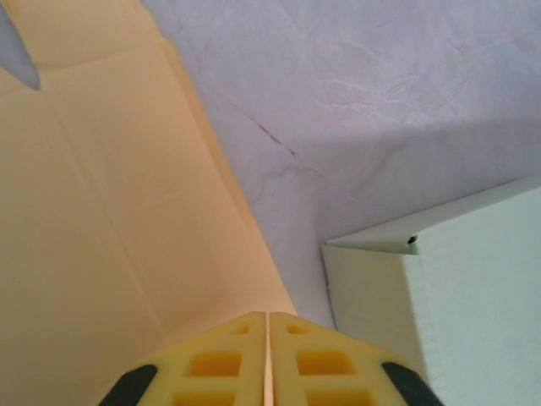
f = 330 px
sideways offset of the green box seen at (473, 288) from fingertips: Right: 7 centimetres
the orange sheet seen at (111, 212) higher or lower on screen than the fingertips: Higher
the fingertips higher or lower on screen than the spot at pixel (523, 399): Higher
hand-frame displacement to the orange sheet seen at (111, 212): Left: 5 centimetres, up: 3 centimetres and forward: 2 centimetres
